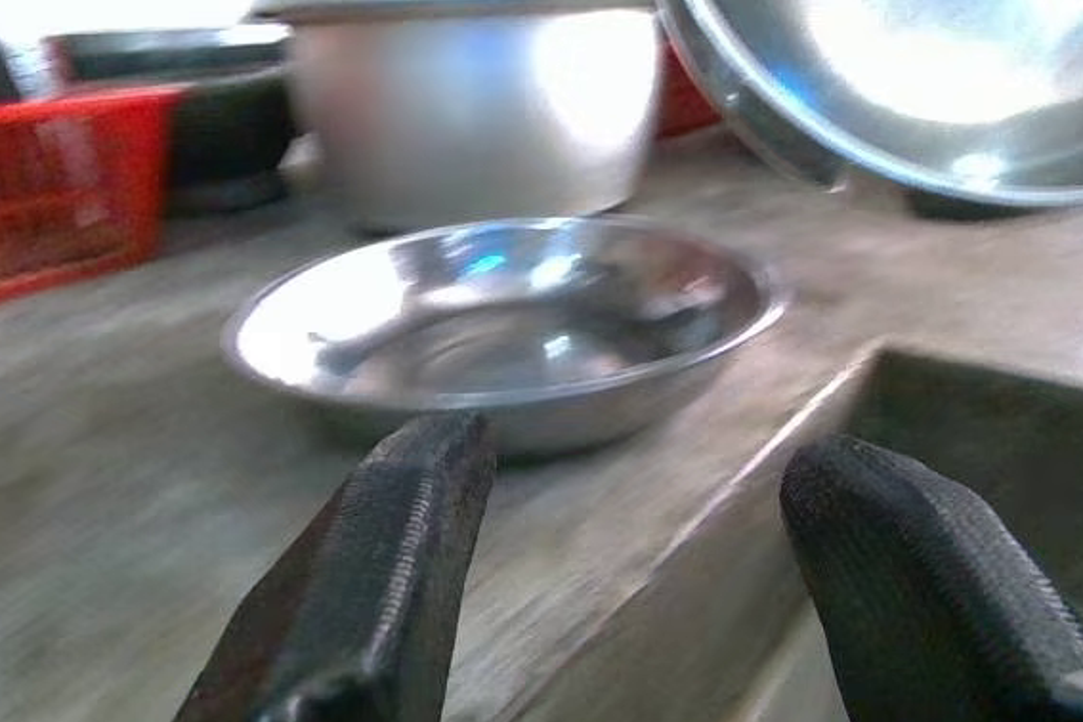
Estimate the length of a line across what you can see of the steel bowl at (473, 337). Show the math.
Actual span ≈ 14.3 cm
Opposite edges: (224, 337), (751, 337)
Span in the image = 751 − 224 = 527 px
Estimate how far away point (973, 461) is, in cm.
25.5
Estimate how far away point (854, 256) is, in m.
0.357
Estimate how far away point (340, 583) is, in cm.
6.2
